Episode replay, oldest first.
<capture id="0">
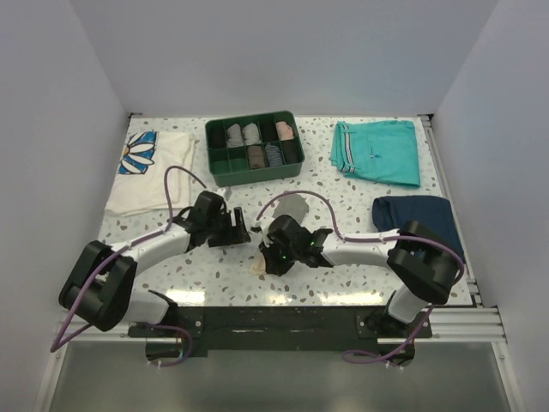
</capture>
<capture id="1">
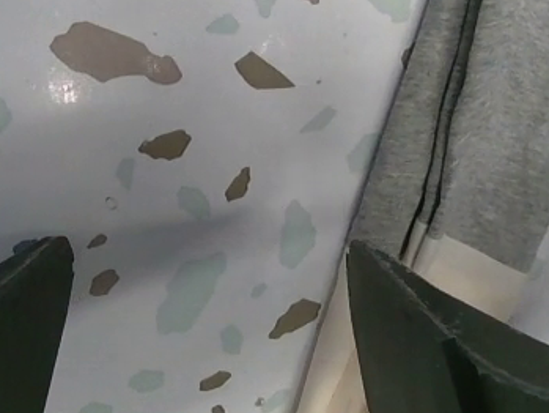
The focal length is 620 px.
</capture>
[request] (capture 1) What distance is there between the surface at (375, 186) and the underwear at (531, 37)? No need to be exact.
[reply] around 65 millimeters
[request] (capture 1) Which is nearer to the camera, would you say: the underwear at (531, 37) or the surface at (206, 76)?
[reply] the surface at (206, 76)
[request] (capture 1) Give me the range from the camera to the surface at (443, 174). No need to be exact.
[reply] around 190 millimeters
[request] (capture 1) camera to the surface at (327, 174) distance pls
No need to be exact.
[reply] around 182 millimeters
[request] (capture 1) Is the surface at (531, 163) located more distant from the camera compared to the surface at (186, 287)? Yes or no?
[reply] yes
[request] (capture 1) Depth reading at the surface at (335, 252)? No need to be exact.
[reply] around 196 millimeters
